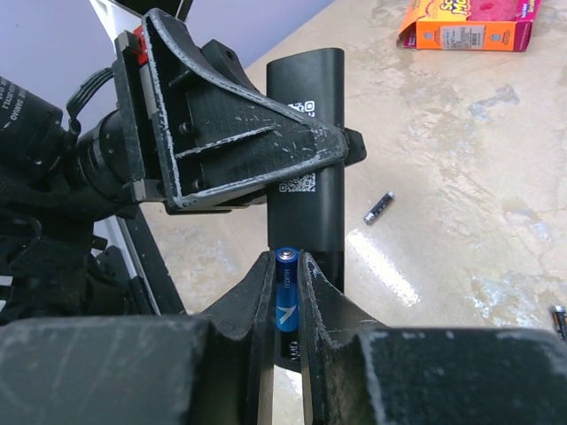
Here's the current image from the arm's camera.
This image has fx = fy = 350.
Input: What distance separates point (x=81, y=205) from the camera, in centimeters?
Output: About 22.9 cm.
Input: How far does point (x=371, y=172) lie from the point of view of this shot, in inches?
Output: About 16.3 in.
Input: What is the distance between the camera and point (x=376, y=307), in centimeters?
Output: About 34.3 cm.
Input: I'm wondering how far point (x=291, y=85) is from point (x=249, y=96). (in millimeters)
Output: About 20 mm.
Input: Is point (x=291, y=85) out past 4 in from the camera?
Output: Yep.
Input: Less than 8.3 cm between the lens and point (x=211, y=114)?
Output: Nope.
